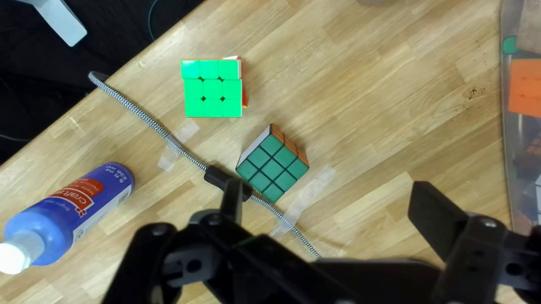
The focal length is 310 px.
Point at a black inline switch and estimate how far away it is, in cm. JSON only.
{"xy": [217, 177], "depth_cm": 35.7}
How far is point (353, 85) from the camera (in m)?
0.344
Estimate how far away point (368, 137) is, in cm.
36.0
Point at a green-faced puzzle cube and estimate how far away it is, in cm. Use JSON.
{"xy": [214, 99], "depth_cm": 29.7}
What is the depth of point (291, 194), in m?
0.383
